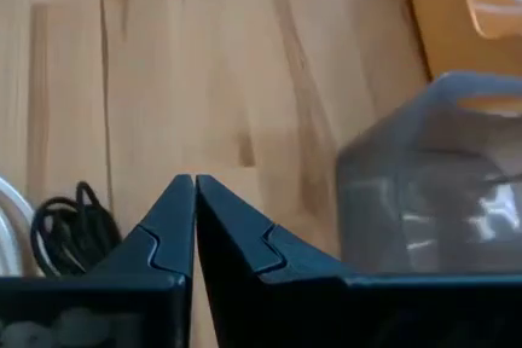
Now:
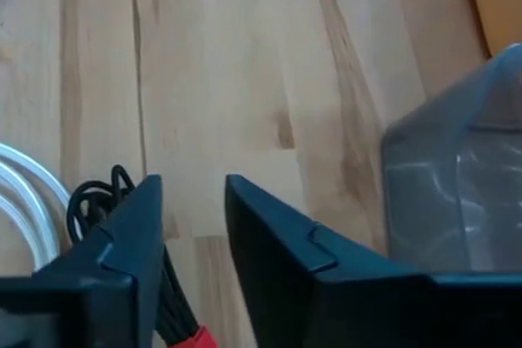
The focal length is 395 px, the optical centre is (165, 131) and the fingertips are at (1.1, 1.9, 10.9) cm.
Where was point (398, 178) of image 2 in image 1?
[351, 196]
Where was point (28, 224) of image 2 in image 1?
out of view
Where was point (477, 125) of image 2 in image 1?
[421, 145]
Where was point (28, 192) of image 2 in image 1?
out of view
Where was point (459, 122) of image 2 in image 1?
[405, 142]
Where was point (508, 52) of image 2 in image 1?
[444, 80]
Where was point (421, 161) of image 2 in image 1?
[371, 179]
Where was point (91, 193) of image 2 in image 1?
[55, 209]
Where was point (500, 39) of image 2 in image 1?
[442, 67]
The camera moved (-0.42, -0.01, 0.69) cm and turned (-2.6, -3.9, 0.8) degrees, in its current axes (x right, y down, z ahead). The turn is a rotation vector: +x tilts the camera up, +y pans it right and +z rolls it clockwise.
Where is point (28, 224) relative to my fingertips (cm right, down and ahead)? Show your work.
Match in image 1: out of view, so can't triangulate
Estimated depth: about 18.6 cm
Right of the camera = (x - centre x) * depth / focal length = (28 - 165) * 18.6 / 395 = -6.5 cm
Down from the camera = (y - centre y) * depth / focal length = (224 - 131) * 18.6 / 395 = 4.4 cm
Offset = (right, down, depth) - fingertips = (-6.5, 4.4, 18.6) - (1.1, 1.9, 10.9) = (-7.6, 2.5, 7.7) cm
Would closing now pinch that exact spot? no
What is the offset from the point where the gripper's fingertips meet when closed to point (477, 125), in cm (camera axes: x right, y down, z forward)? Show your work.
Match in image 1: (421, 145)
Lens distortion: small
With the camera's turn undone = (421, 145) rotated by (2.6, 3.9, -0.8) degrees = (461, 123)
Disparity in x = 461 - 477 = -16 px
Pixels from centre = 461 - 165 = 296 px
Depth = (focal length * move right - pixels from centre * move ahead) / disparity = (395 * (-0.42) - 296 * 0.69) / (-16) = (-165.9 - 204.24) / (-16) = -370.14 / (-16) = 23.1 cm
Right of the camera: about 18.6 cm
Down from the camera: about -0.4 cm
Offset = (right, down, depth) - fingertips = (18.6, -0.4, 23.1) - (1.1, 1.9, 10.9) = (17.5, -2.3, 12.2) cm
Would closing now pinch that exact spot? no
